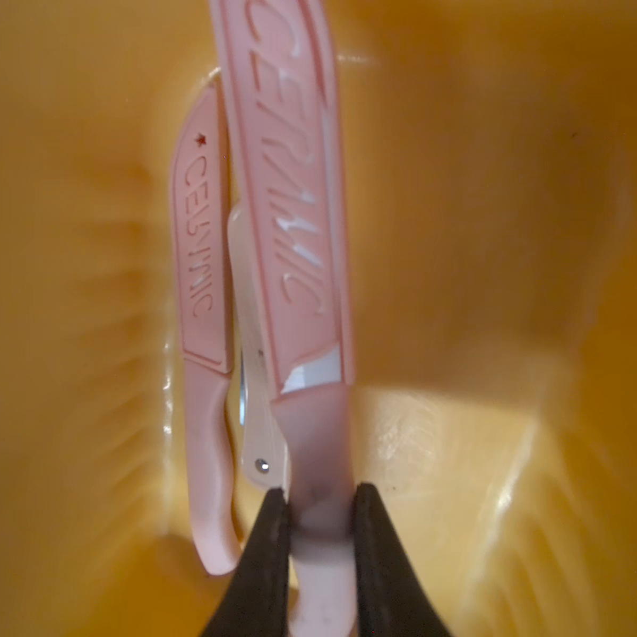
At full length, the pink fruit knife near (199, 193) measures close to 17.8 cm.
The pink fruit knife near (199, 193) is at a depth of 12.3 cm.
